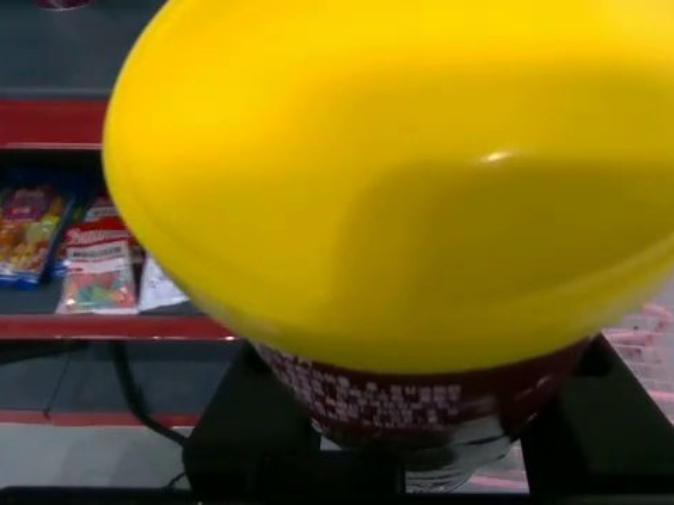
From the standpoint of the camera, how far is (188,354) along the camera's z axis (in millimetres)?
1121

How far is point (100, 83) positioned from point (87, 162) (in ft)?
1.749

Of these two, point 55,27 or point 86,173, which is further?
point 86,173

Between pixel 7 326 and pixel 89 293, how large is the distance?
0.140m

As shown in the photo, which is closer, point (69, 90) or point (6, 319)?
point (69, 90)

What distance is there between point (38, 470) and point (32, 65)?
37.74 inches

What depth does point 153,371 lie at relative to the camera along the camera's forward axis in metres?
1.108

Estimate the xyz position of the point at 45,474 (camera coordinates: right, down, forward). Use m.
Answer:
(-0.614, 0.473, 1.055)

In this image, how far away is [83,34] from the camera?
1.512 feet

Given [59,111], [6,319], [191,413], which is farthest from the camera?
[191,413]

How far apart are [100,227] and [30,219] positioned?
13.7cm

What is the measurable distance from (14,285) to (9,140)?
1.476 ft

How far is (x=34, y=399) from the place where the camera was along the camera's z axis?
3.596 ft

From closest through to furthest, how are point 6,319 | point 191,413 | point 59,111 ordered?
1. point 59,111
2. point 6,319
3. point 191,413

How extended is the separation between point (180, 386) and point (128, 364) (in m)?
0.137

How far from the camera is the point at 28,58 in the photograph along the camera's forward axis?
44.2 centimetres

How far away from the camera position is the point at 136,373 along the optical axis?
1107 millimetres

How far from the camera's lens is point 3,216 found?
84.1 centimetres

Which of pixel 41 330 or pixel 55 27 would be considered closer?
pixel 55 27

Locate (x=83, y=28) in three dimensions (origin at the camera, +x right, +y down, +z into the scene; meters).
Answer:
(-0.239, -0.213, 0.468)

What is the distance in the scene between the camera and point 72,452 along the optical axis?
1.069 metres

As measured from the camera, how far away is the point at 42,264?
787 mm

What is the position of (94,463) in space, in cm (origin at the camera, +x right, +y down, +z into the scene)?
(-51.6, 45.4, 105.4)
